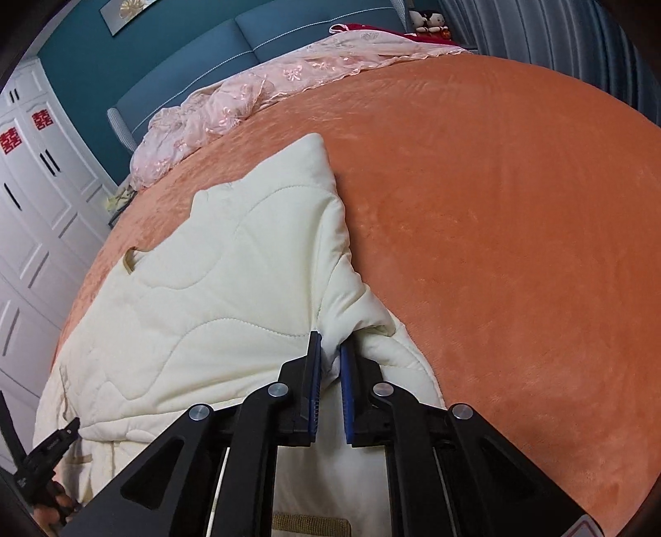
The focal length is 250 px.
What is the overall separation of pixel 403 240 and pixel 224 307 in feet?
0.41

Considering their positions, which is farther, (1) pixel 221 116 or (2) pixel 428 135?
(1) pixel 221 116

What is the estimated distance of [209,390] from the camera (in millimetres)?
127

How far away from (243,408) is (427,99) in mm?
475

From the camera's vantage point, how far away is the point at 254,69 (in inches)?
32.37

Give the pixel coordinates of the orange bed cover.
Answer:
(516, 226)

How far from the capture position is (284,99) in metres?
0.83

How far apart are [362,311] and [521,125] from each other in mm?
315

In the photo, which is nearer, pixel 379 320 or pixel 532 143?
pixel 379 320

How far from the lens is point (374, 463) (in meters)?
0.07

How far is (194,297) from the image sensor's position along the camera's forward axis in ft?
0.59

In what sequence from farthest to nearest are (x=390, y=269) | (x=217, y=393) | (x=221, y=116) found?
1. (x=221, y=116)
2. (x=390, y=269)
3. (x=217, y=393)

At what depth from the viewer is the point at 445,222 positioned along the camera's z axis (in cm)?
15.8

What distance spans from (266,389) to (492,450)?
7.0 centimetres

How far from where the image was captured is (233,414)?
6.8 centimetres

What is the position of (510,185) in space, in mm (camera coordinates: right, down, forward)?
(141, -73, 156)

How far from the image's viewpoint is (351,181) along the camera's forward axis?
0.23 meters

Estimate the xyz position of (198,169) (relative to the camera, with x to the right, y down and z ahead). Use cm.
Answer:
(-37.0, -30.0, 59.4)
